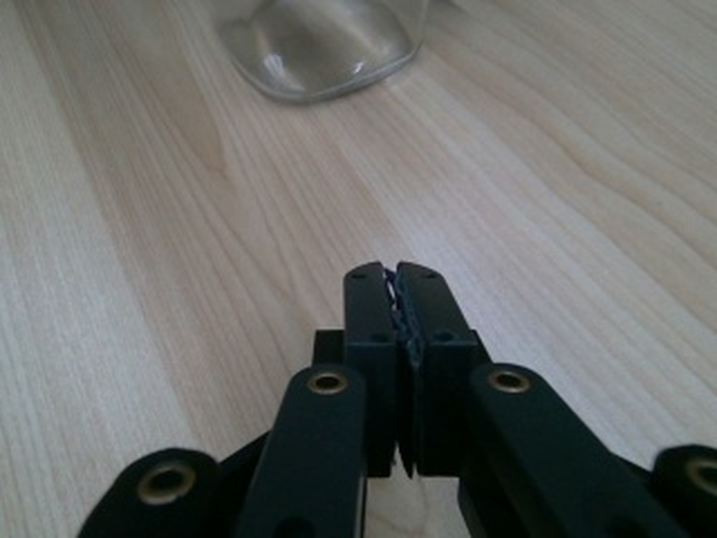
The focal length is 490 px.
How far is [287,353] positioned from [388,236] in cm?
4.7

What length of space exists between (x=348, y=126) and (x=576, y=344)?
103 millimetres

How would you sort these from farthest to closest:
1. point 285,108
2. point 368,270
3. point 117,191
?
1. point 285,108
2. point 117,191
3. point 368,270

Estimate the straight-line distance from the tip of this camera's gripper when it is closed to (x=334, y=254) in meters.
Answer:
0.04

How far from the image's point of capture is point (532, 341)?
0.14 metres

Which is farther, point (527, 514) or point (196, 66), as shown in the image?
point (196, 66)

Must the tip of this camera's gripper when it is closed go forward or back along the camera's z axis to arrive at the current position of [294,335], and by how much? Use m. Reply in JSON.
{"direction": "forward", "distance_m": 0.021}

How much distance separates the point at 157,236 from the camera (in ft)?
0.48

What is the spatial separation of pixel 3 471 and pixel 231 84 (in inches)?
5.56

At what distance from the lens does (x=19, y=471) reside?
0.11 m

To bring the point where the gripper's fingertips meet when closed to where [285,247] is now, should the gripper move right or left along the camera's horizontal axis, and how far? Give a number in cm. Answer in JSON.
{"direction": "left", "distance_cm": 2.9}

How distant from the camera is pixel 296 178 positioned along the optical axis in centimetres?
16.1

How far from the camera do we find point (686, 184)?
16.7 centimetres

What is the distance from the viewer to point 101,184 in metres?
0.16

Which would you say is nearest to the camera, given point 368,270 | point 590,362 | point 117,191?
point 368,270

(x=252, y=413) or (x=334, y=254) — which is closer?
(x=252, y=413)

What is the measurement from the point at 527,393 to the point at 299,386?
0.102ft

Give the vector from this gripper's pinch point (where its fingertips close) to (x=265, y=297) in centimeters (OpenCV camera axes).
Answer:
(-3.3, 0.2, 2.6)

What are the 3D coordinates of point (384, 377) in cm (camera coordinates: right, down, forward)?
(0.4, 1.7, 7.6)

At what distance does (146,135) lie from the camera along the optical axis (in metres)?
0.17

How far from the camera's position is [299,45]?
191 millimetres

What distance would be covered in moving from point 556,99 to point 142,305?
16.3 cm

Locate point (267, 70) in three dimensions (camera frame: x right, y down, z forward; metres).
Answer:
(-0.035, -0.076, 0.185)

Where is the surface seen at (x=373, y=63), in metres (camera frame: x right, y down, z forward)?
(0.006, -0.080, 0.189)

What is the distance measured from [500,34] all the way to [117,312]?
7.14 inches

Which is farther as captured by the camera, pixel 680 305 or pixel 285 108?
pixel 285 108

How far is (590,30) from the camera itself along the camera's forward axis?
208mm
